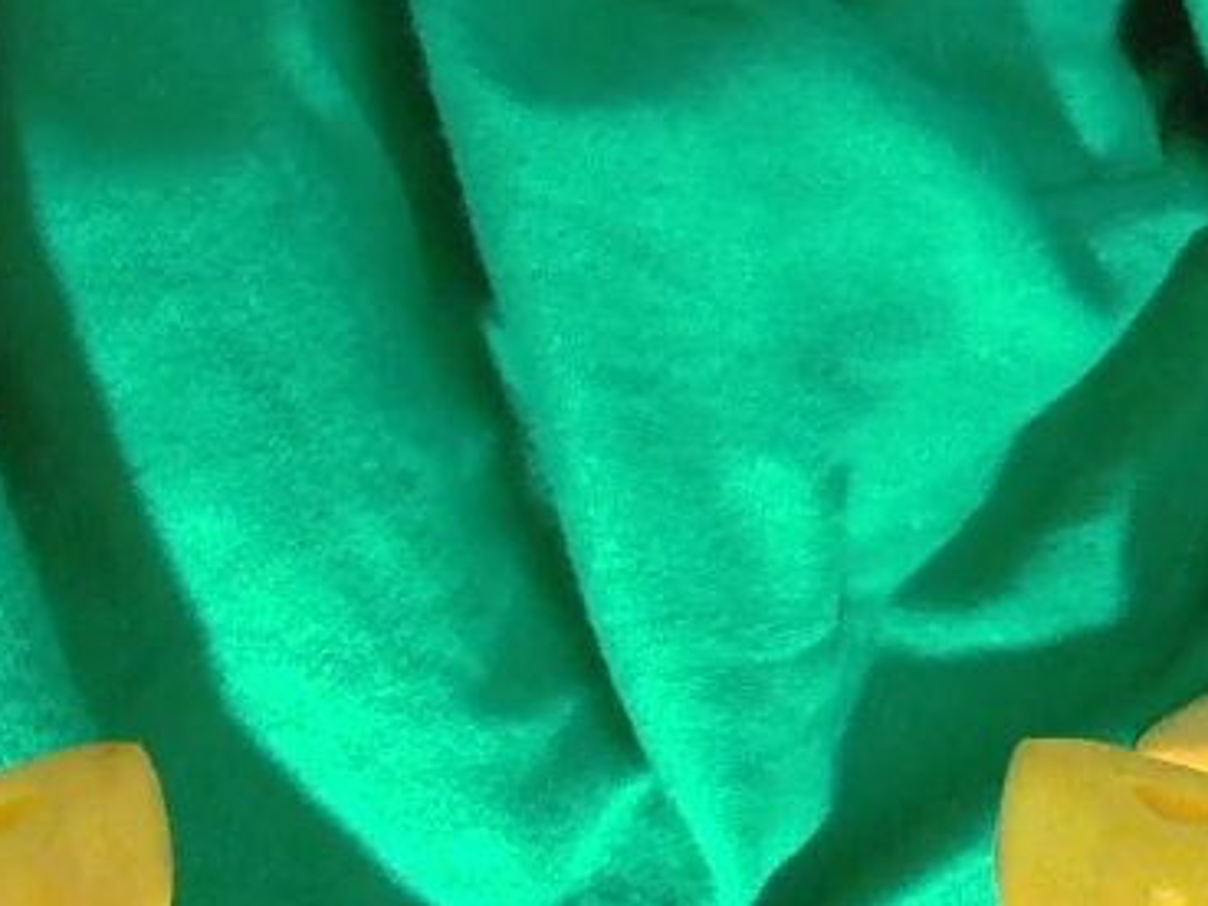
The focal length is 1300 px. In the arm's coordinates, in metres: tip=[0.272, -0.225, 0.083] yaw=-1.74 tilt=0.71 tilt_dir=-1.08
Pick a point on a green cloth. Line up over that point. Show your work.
Green cloth: at (576, 215)
Going straight down, the gripper lands at: (332, 661)
Offset right in the image ~ 0.024 m
Offset up in the image ~ 0.045 m
Image right, in the arm's axes = (cos(yaw), sin(yaw)) = (cos(-1.74), sin(-1.74)) = (-0.168, -0.986)
Image up, in the arm's axes = (-sin(yaw), cos(yaw)) = (0.986, -0.168)
Move = offset right * image right + offset up * image up = 0.024 * (-0.168, -0.986) + 0.045 * (0.986, -0.168) = (0.040, -0.031) m
Goal = tip + move = (0.272, -0.225) + (0.040, -0.031) = (0.312, -0.256) m
Length of the move = sqrt(0.040**2 + (-0.031)**2) = 0.051 m
Already lined up (within 0.02 m)? 0.051 >= 0.02, so no
